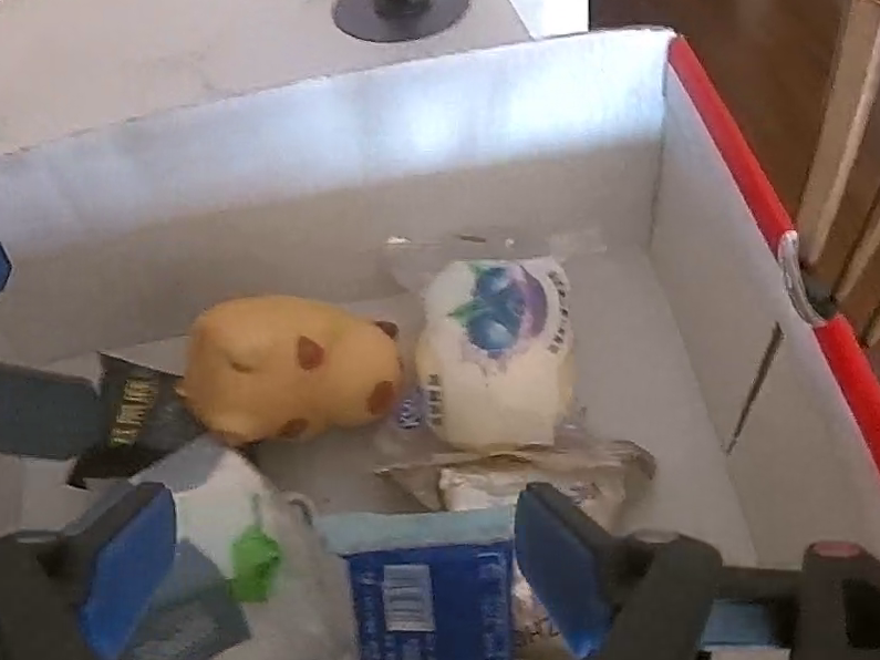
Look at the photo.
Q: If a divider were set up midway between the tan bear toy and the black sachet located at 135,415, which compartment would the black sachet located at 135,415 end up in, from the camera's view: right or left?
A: left
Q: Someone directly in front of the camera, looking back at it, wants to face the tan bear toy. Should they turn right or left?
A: right
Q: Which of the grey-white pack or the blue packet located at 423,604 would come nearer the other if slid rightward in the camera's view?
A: the grey-white pack
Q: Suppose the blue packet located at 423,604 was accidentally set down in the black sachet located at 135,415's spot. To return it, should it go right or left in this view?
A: right
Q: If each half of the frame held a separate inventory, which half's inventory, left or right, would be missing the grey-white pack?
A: right
